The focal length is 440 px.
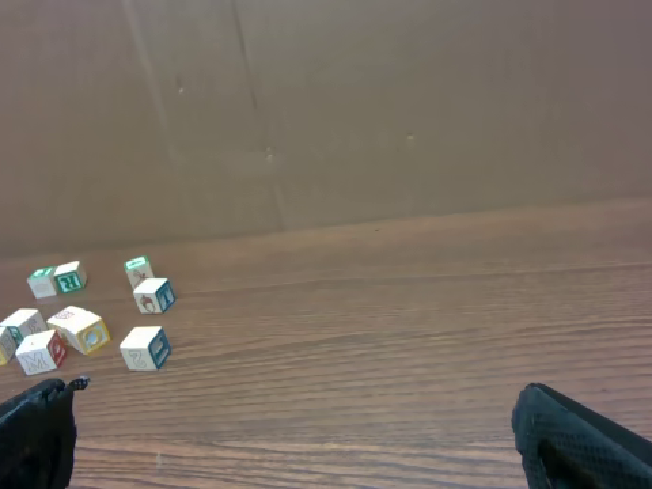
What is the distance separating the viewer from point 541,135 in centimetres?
54.4

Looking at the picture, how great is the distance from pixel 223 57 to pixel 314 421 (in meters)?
0.445

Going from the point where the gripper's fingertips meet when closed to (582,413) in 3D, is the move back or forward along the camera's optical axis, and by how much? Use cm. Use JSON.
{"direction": "back", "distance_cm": 1.7}

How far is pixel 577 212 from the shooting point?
0.566 metres

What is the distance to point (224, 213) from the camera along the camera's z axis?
65.3 cm

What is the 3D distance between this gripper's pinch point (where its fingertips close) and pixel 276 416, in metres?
0.263

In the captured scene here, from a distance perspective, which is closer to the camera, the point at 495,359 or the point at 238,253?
the point at 495,359

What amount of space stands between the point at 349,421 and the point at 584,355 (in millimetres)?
189

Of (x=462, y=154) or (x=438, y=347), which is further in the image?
(x=462, y=154)

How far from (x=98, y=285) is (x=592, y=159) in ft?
2.162

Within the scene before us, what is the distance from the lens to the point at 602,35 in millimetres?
489

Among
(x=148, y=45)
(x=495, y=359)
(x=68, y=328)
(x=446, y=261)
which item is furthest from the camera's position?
(x=148, y=45)

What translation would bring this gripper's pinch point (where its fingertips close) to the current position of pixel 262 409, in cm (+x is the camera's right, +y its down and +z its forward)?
(-4.5, 9.5, 25.0)

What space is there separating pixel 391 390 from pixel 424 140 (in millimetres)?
336

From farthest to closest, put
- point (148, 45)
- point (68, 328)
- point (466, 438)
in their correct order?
1. point (148, 45)
2. point (68, 328)
3. point (466, 438)

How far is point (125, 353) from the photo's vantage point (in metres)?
0.399

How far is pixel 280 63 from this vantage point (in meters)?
0.541

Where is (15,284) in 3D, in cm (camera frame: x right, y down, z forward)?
(-46.8, 6.0, 63.7)

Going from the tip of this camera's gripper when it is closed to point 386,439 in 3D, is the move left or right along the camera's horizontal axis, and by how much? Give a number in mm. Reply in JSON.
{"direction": "right", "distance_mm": 46}

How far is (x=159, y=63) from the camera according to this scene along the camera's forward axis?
1.845 feet

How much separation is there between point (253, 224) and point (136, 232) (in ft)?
0.661

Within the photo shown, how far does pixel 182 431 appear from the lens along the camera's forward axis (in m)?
0.336

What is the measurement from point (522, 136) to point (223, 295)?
0.409 m

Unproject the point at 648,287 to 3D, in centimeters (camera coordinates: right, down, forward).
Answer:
(29.2, 3.9, 41.1)

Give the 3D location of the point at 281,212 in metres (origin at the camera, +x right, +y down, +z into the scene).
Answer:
(-0.065, -0.046, 0.639)

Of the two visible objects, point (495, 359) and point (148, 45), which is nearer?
point (495, 359)

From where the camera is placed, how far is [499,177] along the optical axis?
0.574 m
